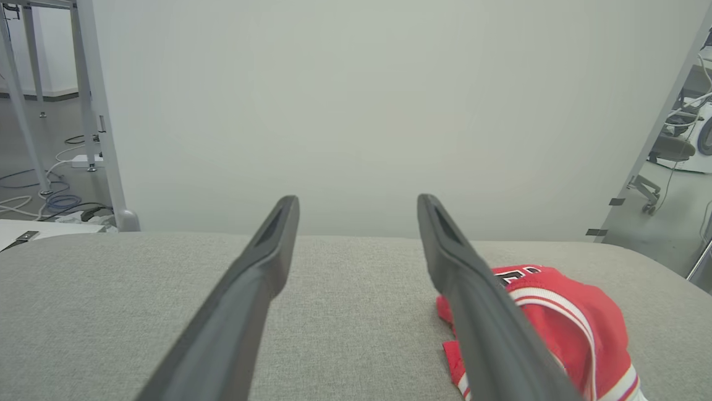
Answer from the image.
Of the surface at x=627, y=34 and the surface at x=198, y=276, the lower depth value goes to the surface at x=198, y=276.
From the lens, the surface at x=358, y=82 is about 23 inches away.
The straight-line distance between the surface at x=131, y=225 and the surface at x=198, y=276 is 19 inches.
